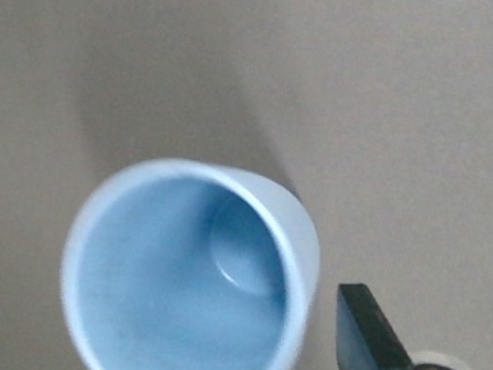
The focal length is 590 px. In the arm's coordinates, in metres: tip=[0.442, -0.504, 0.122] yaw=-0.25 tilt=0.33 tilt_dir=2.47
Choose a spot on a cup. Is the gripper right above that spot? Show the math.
Cup: at (193, 257)
Where the gripper would land: (250, 247)
Gap right in the picture ≈ -0.023 m
Gap up in the picture ≈ -0.003 m
Picture right, in the arm's axes = (cos(yaw), sin(yaw)) = (cos(-0.25), sin(-0.25)) = (0.969, -0.247)
Picture up, in the arm's axes = (-sin(yaw), cos(yaw)) = (0.247, 0.969)
Move = gap right × picture right + gap up × picture up = -0.023 × (0.969, -0.247) + (-0.003) × (0.247, 0.969) = (-0.023, 0.003) m
Target = tip + move = (0.442, -0.504) + (-0.023, 0.003) = (0.419, -0.501) m
Distance to move = √((-0.023)² + 0.003²) = 0.023 m
Lined up (within 0.02 m)? 0.023 ≥ 0.02, so no
